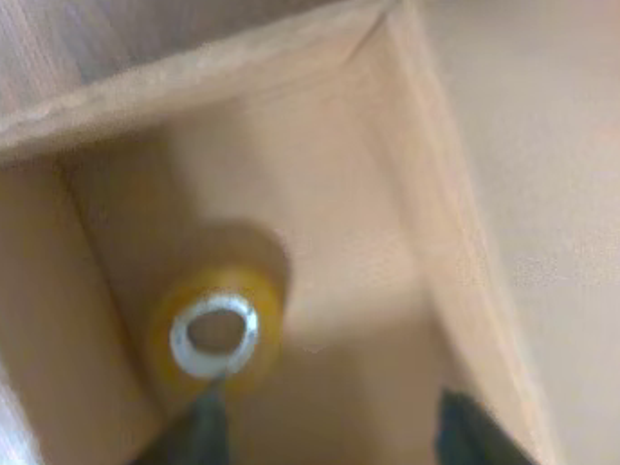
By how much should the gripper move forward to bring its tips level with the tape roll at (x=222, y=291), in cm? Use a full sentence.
In the gripper's forward direction, the gap from the tips to the tape roll at (x=222, y=291) measures 14.2 cm.
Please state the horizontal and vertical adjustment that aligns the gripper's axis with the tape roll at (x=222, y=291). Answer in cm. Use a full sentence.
To center the tape roll at (x=222, y=291) on the tool axis, the gripper moves 5.0 cm to the left and 6.7 cm down.
